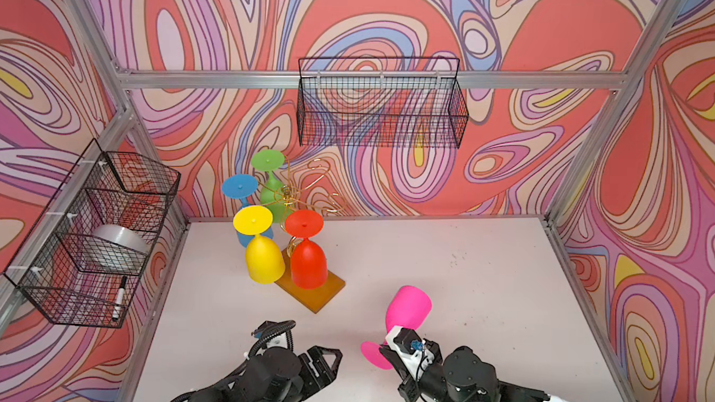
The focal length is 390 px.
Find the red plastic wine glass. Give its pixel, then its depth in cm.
(309, 267), 85.1 cm
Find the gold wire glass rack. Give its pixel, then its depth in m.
(288, 198), 0.838 m
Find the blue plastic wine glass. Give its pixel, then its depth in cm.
(241, 186), 82.4 cm
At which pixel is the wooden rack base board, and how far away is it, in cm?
(316, 298), 102.7 cm
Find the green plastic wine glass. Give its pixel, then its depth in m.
(273, 195), 0.838 m
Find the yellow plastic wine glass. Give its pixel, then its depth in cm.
(265, 262), 82.8 cm
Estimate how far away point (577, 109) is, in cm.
101.3
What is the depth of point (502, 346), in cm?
96.0
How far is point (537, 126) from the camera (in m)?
1.05
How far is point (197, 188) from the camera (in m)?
1.18
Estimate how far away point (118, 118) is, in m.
0.94
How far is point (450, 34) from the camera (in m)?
0.88
